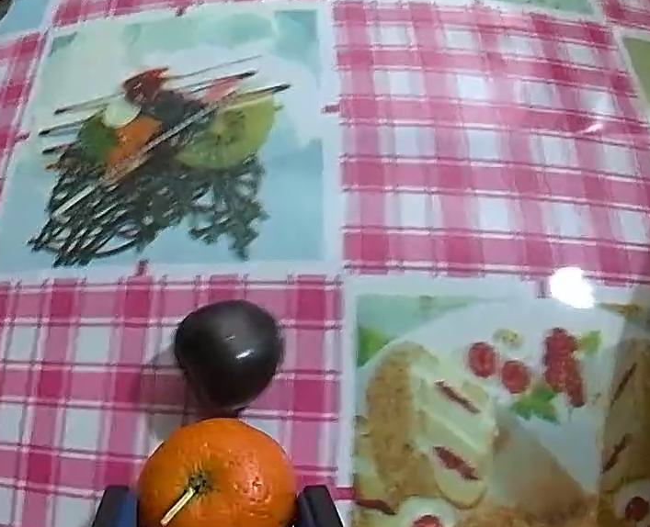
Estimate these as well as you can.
the point at (x=315, y=523)–the orange located at (x=218, y=510) distance = 2 centimetres
shallower of the cloth located at (x=472, y=130) and the orange located at (x=218, y=510) = The orange
the plum located at (x=228, y=356)/the point at (x=568, y=250) closer to camera = The plum located at (x=228, y=356)
the point at (x=135, y=147) z-depth = 19 centimetres
viewer distance to the point at (x=616, y=72) = 20 centimetres
